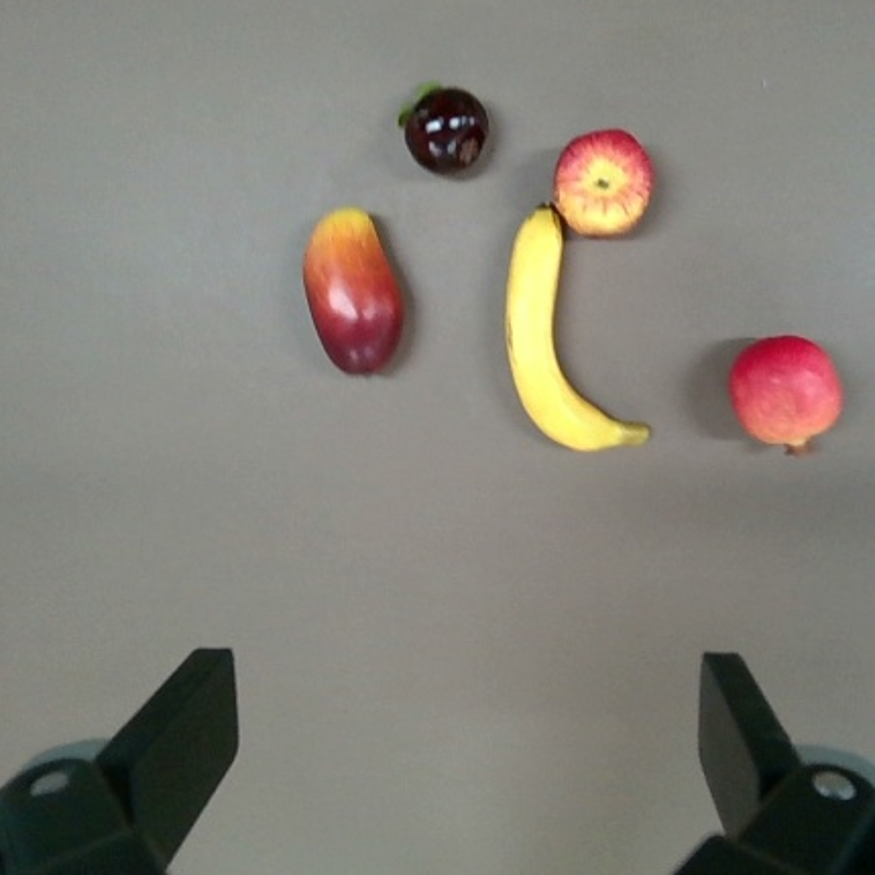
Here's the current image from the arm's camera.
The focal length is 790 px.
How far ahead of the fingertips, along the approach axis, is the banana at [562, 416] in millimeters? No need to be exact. 421
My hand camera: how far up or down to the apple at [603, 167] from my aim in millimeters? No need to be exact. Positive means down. -183
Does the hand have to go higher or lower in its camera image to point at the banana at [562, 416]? up
